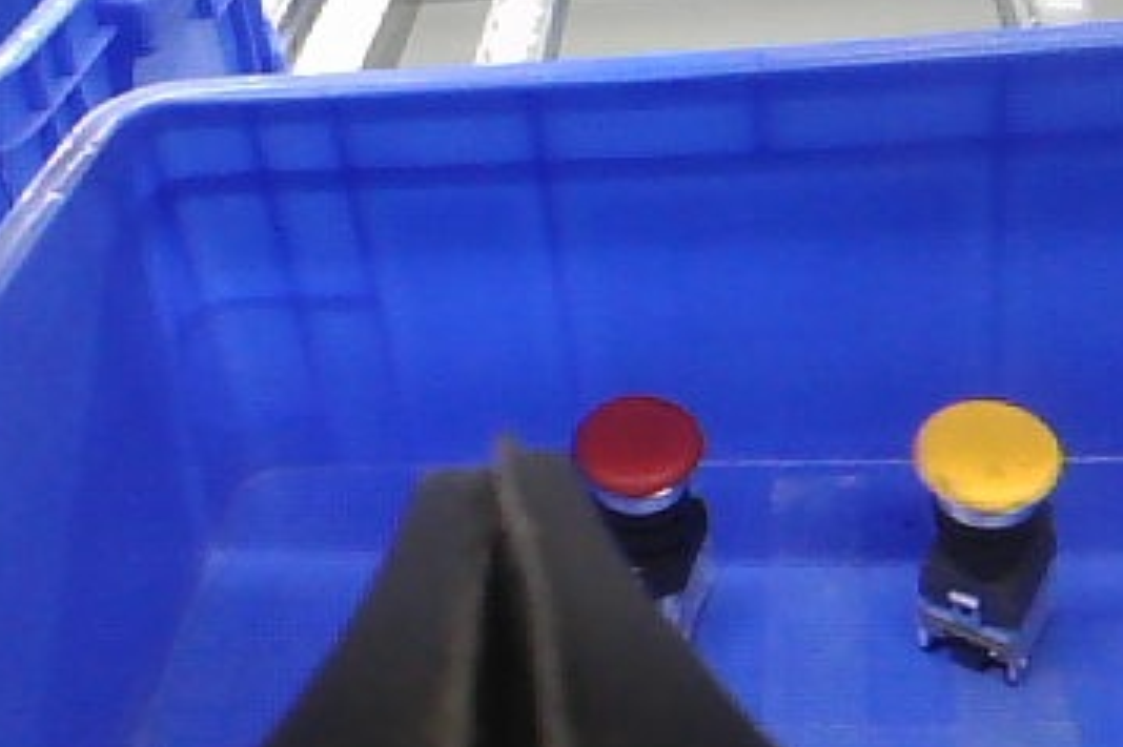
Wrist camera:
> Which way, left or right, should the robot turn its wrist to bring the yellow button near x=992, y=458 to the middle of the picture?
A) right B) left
A)
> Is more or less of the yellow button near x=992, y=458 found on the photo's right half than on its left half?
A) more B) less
A)
